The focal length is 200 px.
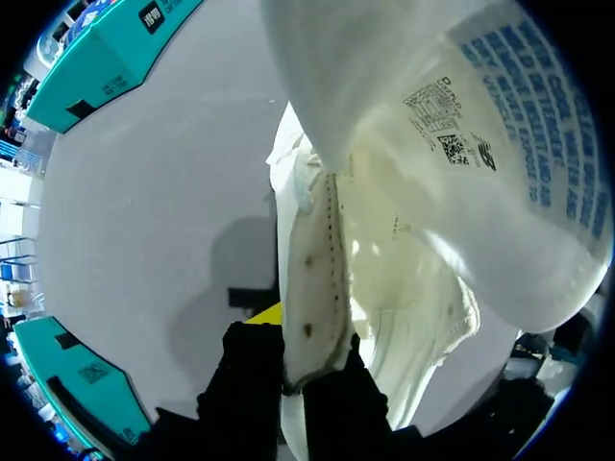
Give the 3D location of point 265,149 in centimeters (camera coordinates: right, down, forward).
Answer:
(-2.8, -6.6, 15.9)

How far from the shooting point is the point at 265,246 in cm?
15.5

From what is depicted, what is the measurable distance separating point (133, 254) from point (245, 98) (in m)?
0.190

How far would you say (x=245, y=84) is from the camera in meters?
0.164

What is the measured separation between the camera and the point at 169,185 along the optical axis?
156mm

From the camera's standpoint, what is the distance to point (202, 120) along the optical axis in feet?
0.527

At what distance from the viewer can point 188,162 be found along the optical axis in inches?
6.22

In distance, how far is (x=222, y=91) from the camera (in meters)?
0.163

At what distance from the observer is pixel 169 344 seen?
0.483 ft

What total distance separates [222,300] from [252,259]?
4.4 centimetres

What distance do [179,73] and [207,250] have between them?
0.227m

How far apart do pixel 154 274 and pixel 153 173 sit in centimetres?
9.7

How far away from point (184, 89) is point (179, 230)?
161 millimetres

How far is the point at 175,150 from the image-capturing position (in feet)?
0.520

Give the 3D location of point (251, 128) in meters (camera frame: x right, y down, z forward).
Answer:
(-0.042, -0.088, 0.160)

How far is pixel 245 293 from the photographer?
6.00 inches

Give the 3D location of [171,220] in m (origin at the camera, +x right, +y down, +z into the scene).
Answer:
(-0.113, -0.007, 0.155)

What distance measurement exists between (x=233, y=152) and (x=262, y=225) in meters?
0.069
